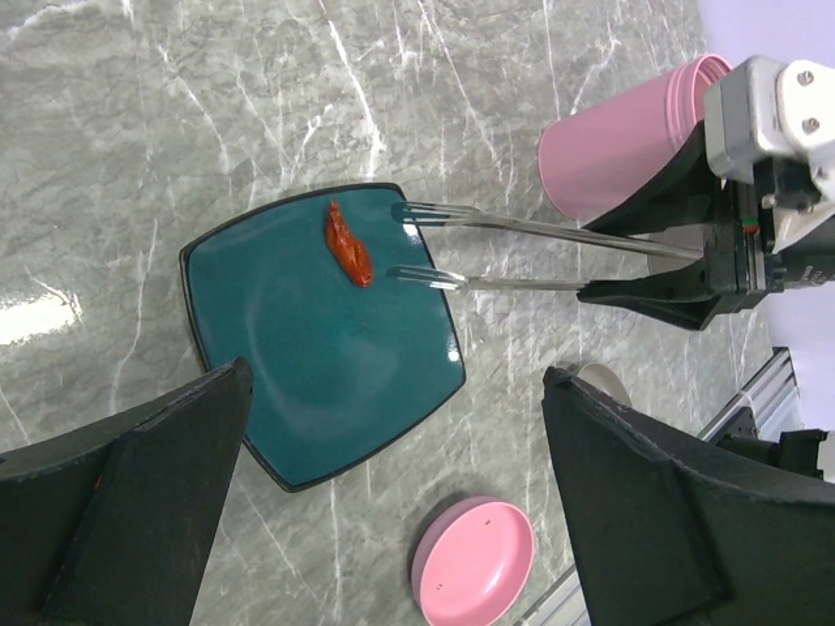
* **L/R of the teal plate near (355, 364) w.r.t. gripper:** left
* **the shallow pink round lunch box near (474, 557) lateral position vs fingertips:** 0.055 m right
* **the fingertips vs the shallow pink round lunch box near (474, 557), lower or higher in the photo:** higher
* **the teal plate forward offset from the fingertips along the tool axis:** 0.126 m
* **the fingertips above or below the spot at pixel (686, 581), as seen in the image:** above
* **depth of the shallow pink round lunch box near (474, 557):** 0.429 m
